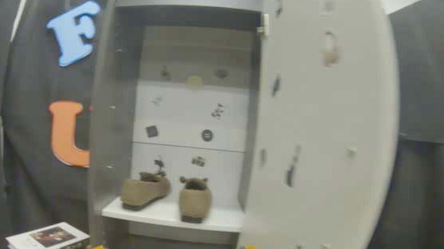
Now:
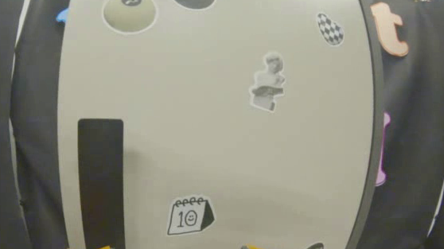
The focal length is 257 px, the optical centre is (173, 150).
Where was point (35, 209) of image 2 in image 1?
[17, 191]
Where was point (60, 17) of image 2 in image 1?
[50, 24]
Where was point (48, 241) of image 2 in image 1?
[29, 223]
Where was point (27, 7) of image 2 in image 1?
[21, 12]
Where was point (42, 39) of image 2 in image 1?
[33, 42]
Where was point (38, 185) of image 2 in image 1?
[21, 170]
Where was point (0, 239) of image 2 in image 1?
out of view
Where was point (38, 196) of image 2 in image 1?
[21, 179]
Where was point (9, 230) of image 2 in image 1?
out of view
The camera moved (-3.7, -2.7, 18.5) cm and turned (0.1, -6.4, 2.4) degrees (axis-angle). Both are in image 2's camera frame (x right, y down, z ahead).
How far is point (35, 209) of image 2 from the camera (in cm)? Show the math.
Match in image 1: (17, 191)
Lens distortion: too large to triangulate
Depth ≈ 89.1 cm
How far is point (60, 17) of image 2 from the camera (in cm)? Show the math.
Match in image 1: (50, 24)
Lens distortion: too large to triangulate
Depth ≈ 77.3 cm
